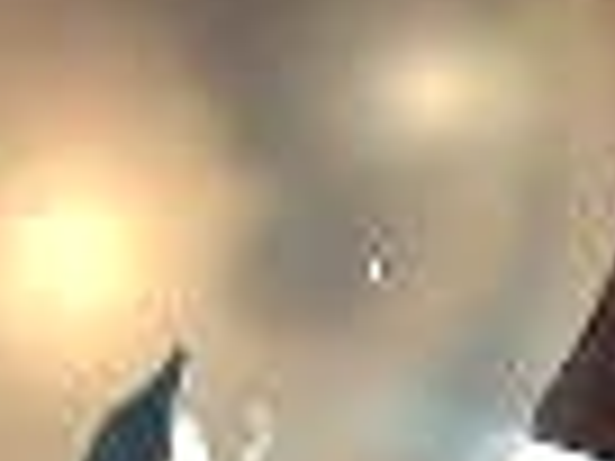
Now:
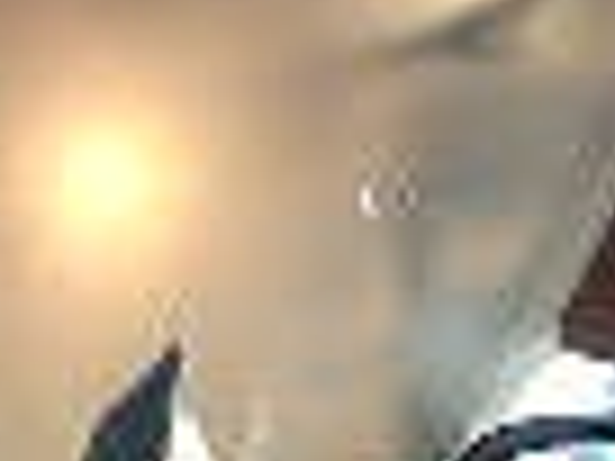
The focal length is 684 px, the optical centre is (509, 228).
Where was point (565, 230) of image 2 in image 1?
[550, 312]
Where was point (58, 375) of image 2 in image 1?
[66, 398]
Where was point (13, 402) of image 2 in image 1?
[18, 418]
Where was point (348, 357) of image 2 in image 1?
[338, 419]
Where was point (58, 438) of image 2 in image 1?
out of view
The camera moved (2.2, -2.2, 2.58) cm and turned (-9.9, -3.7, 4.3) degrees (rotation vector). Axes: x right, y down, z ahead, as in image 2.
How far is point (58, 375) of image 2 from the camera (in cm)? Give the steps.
Match in image 1: (66, 398)
Lens distortion: too large to triangulate
Estimated depth ~ 25.6 cm
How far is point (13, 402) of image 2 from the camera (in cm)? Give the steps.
Match in image 1: (18, 418)
Lens distortion: too large to triangulate
Estimated depth ~ 24.3 cm
